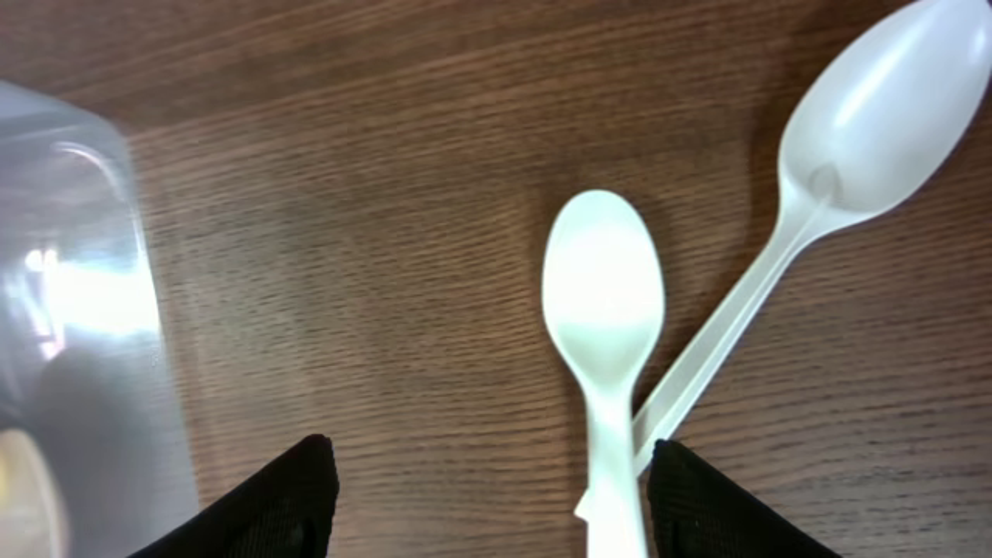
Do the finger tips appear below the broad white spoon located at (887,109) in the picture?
yes
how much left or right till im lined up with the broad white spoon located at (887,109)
right 106 mm
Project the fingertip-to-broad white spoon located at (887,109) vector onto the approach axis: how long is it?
approx. 69 mm
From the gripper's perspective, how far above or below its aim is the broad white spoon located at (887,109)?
up 57 mm
